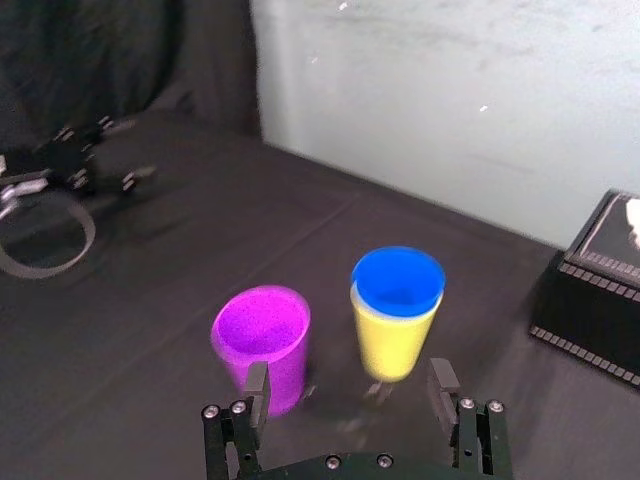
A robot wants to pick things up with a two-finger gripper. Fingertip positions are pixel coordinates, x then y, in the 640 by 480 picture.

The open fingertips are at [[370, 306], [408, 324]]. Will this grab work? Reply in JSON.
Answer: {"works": false, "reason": "too_narrow"}

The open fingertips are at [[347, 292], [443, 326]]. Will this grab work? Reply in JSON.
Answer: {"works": true}

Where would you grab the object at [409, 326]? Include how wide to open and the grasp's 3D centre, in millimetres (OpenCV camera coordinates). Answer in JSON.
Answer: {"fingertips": [[338, 298], [452, 313]], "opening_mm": 86, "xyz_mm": [53, 45, 298]}

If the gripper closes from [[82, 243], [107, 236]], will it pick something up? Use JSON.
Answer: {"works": true}

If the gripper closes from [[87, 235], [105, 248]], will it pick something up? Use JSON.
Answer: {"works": false, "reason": "too_narrow"}

